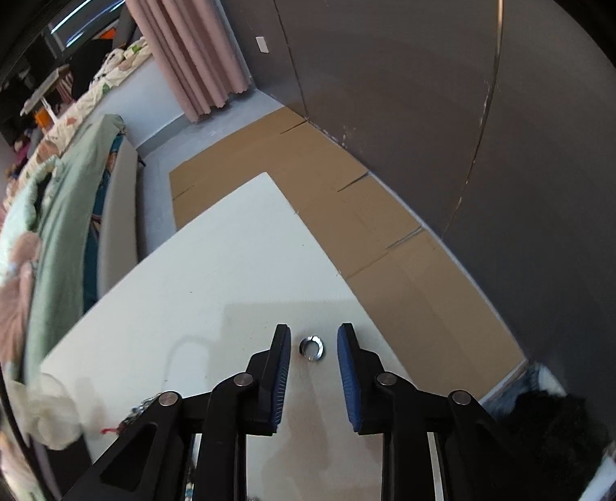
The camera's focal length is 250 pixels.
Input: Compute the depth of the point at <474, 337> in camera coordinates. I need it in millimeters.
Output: Around 466 mm
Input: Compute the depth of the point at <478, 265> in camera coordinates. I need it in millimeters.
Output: Around 488 mm
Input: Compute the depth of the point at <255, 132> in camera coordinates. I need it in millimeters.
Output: Around 1038 mm
